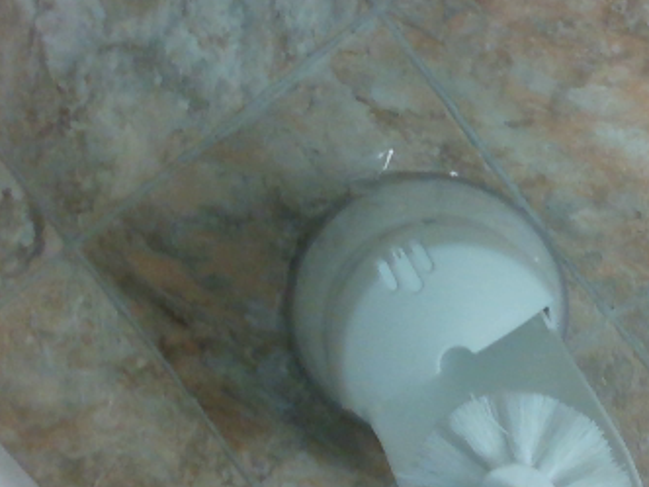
Determine whether the spot near (417, 286) or pixel (352, 216) is closer to the camera. Answer in JSON. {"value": "spot near (417, 286)"}
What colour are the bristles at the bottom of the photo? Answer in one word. White
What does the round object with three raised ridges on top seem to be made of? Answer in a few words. Smooth plastic
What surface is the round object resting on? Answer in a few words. A mottled tiled floor
